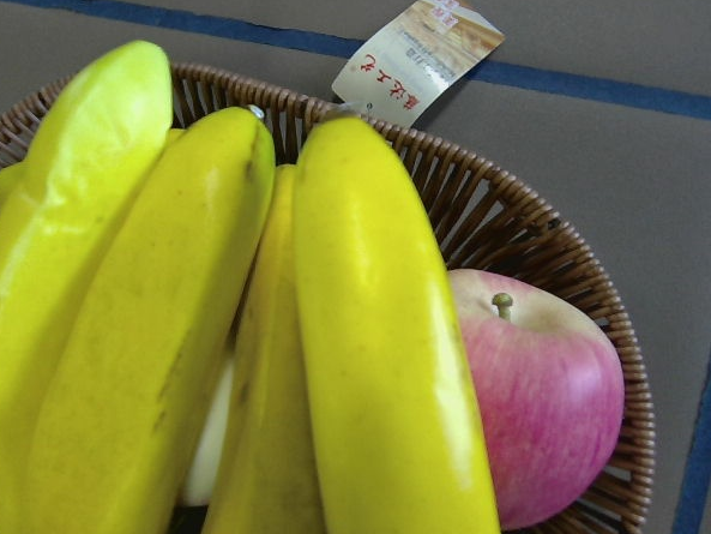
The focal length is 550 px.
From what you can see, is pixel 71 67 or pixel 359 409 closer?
pixel 359 409

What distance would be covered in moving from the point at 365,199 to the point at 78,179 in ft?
0.293

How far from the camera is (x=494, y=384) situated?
15.2cm

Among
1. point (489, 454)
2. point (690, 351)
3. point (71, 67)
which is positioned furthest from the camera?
point (71, 67)

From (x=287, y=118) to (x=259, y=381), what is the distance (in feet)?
0.419

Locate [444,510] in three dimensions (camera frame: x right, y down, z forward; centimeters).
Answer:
(1.6, 4.5, 10.2)

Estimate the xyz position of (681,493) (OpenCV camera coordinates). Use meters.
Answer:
(0.133, 0.092, 0.221)

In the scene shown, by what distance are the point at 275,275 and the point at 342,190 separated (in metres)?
0.029

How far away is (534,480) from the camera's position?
0.150m

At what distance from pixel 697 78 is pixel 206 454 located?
24.3 centimetres

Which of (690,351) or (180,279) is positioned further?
(690,351)

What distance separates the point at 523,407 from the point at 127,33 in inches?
10.39

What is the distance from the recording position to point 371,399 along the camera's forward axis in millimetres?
106

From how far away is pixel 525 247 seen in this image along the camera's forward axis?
0.682 ft

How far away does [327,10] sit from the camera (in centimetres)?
26.8

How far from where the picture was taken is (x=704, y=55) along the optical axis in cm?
23.5

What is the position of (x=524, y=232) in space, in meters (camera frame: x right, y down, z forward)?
(0.064, -0.013, 0.210)

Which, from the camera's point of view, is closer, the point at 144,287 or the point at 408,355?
the point at 408,355

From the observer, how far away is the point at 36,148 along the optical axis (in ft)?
0.532

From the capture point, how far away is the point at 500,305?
0.176m

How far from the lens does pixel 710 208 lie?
0.229 meters

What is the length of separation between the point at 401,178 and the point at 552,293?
10.8 centimetres

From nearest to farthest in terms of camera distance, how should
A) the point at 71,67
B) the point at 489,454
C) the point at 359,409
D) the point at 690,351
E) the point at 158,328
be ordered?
the point at 359,409, the point at 158,328, the point at 489,454, the point at 690,351, the point at 71,67
